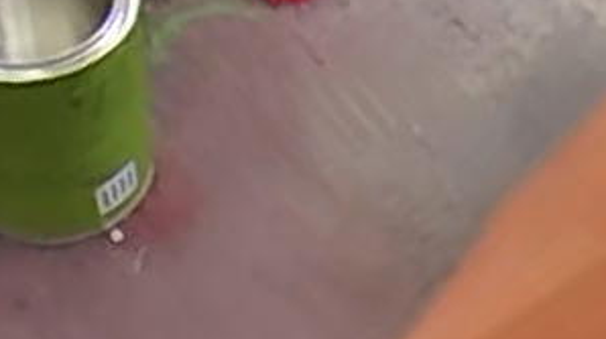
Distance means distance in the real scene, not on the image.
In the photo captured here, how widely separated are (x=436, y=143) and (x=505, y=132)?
40 mm

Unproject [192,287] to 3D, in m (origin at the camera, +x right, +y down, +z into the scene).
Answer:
(-0.058, 0.062, 0.754)

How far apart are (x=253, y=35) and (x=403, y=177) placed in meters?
0.135

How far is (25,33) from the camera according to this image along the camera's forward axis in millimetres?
771

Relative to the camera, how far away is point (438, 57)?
2.821 feet

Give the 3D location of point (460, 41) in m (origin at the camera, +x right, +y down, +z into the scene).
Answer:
(0.096, -0.078, 0.868)

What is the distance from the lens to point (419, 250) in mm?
766

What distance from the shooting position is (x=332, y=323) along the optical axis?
74.8cm

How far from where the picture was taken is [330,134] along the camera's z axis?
0.815 meters

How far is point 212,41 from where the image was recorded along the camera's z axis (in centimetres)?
84.6

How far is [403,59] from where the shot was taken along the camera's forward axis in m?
0.857

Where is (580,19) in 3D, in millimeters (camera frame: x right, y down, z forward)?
(171, -93, 882)

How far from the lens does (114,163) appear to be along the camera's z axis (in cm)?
73.9

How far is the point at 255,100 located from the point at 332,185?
0.238 ft

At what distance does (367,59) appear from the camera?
85.4cm

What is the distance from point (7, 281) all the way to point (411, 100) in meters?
0.255

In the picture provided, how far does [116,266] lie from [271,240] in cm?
8.4
